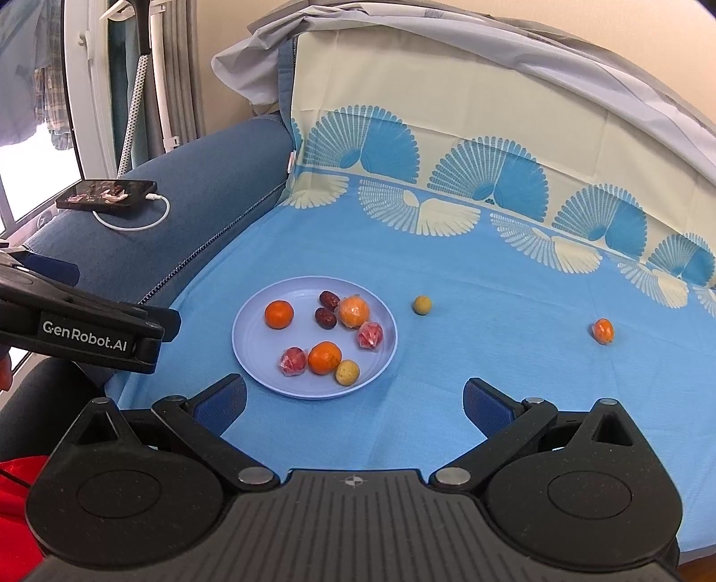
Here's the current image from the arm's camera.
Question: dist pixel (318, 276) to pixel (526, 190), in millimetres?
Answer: 497mm

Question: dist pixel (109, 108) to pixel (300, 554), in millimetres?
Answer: 1164mm

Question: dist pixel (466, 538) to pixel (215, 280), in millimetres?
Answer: 487mm

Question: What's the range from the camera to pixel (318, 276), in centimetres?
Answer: 46.1cm

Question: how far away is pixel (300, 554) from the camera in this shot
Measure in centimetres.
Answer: 3.7cm

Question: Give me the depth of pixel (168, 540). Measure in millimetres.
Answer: 35mm

